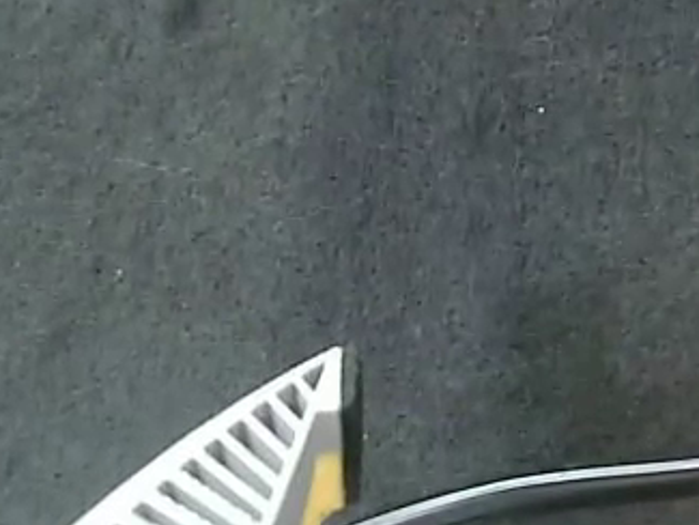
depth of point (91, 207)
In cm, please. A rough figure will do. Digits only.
18

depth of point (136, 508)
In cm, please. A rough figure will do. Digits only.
10

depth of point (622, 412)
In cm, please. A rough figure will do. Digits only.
15

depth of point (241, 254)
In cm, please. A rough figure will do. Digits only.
17

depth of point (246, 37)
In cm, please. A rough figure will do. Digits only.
17

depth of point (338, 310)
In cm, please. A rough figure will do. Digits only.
16

